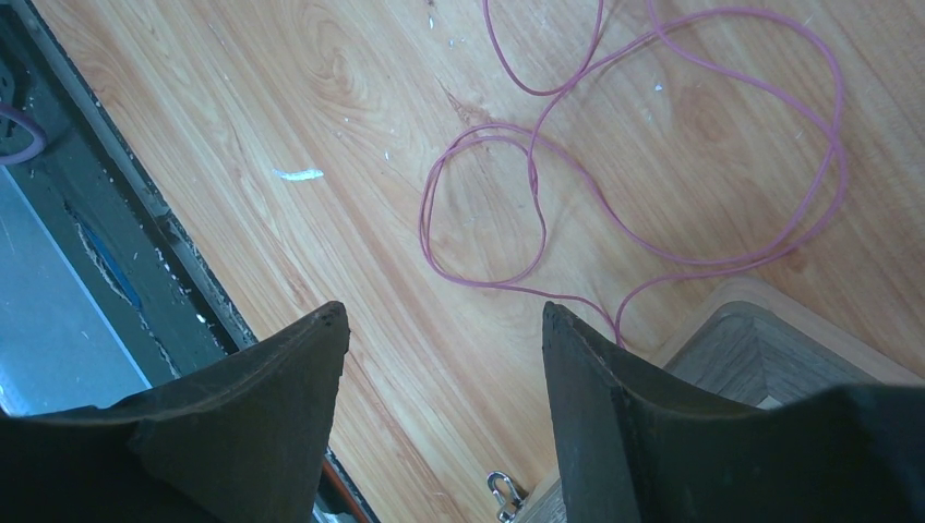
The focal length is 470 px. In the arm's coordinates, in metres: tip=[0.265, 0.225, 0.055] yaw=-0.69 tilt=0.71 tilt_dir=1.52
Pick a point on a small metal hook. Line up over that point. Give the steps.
Small metal hook: pixel (508, 498)
Spot straight below the gripper: (496, 270)
Error right in the picture ≈ 0.007 m
Error up in the picture ≈ -0.116 m
Picture right, in the arm's axes = (cos(yaw), sin(yaw)) = (cos(-0.69), sin(-0.69)) = (0.771, -0.637)
Picture up, in the arm's axes = (-sin(yaw), cos(yaw)) = (0.637, 0.771)
Move = error right × picture right + error up × picture up = 0.007 × (0.771, -0.637) + (-0.116) × (0.637, 0.771) = (-0.068, -0.094) m
Target = tip + move = (0.265, 0.225) + (-0.068, -0.094) = (0.197, 0.131) m
Distance to move = √((-0.068)² + (-0.094)²) = 0.116 m
Lined up before moving (within 0.02 m)? 0.116 ≥ 0.02, so no
